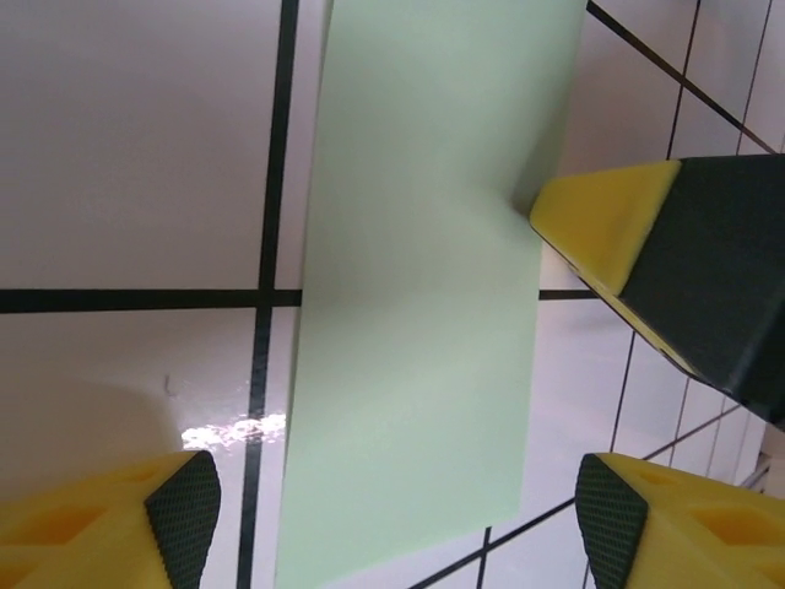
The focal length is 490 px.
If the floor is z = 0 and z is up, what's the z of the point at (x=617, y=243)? approx. 4.1 centimetres
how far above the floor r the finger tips approx. 3.4 centimetres
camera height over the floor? approx. 9.6 centimetres
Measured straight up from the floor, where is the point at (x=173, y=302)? approx. 0.0 centimetres
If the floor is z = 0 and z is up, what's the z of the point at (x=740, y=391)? approx. 7.0 centimetres
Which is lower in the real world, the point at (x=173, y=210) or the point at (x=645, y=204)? the point at (x=173, y=210)
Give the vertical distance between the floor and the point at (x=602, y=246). approx. 3.7 centimetres
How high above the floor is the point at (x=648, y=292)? approx. 5.0 centimetres
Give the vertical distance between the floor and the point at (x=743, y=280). approx. 6.6 centimetres
